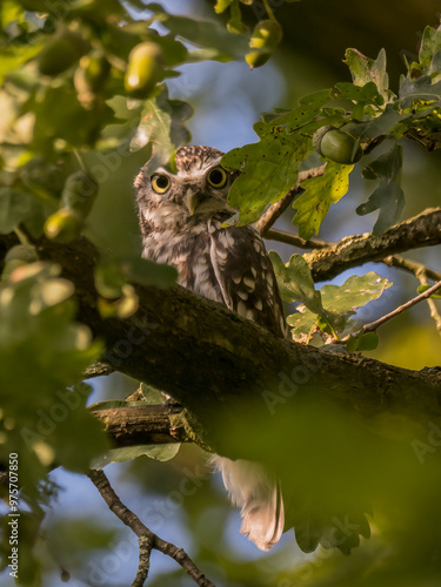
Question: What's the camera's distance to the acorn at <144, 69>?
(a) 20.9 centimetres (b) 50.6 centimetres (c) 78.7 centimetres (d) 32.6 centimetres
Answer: b

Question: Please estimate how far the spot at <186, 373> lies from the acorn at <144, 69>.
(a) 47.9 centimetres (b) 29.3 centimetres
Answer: b

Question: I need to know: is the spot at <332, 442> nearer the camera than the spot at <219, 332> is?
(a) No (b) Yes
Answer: b

